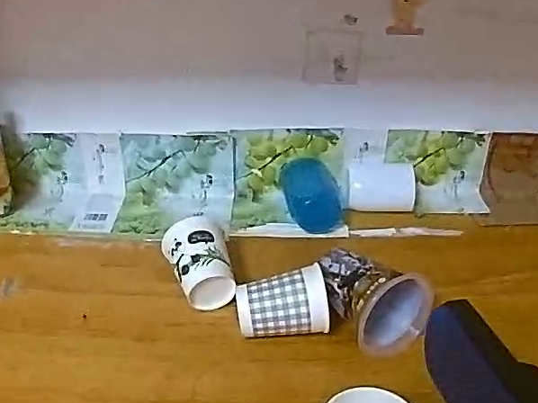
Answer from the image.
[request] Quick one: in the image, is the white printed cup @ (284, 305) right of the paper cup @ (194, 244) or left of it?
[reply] right
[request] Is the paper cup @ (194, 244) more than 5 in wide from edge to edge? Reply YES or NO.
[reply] NO
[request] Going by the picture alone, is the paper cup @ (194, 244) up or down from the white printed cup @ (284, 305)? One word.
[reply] up
